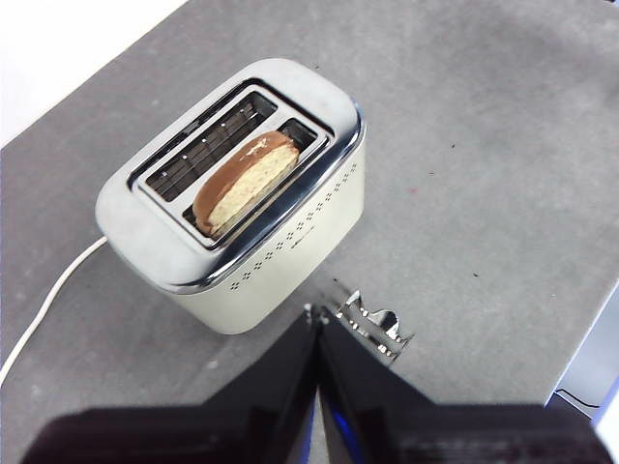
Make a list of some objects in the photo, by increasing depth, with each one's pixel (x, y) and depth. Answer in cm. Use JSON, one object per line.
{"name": "bread slice", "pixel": [260, 164], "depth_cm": 35.5}
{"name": "cream toaster", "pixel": [231, 281], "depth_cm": 37.8}

